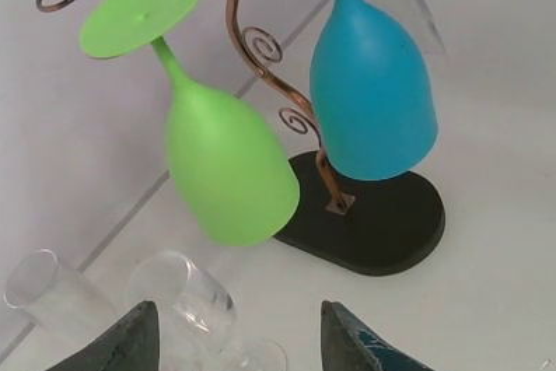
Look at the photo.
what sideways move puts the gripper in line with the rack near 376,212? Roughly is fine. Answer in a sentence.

Seen from the wrist camera, the rack near 376,212 is offset from the fingertips by 14 centimetres right.

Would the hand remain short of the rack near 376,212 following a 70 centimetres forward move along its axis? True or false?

false

